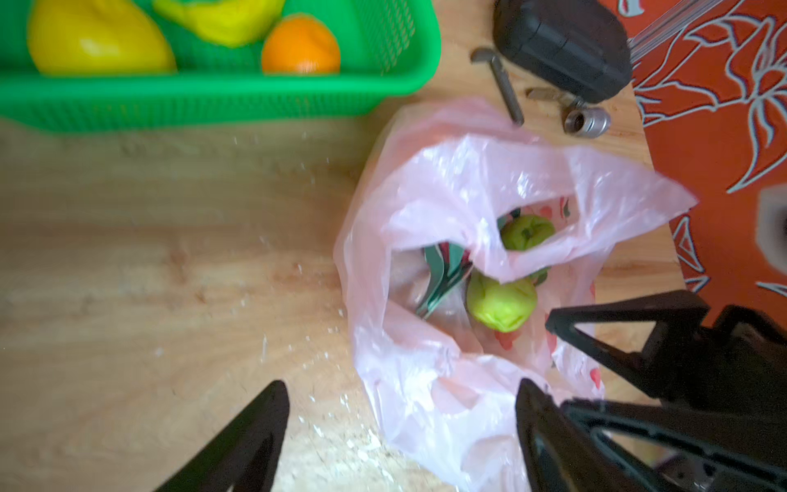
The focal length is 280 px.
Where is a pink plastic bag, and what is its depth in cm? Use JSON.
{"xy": [457, 168], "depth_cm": 17.9}
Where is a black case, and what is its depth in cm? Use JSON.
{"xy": [564, 38], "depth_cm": 40.6}
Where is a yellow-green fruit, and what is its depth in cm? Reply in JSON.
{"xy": [501, 304], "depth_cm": 27.5}
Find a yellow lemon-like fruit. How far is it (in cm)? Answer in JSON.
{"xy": [86, 36], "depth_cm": 17.6}
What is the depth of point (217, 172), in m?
0.257
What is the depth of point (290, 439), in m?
0.237
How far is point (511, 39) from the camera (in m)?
0.415
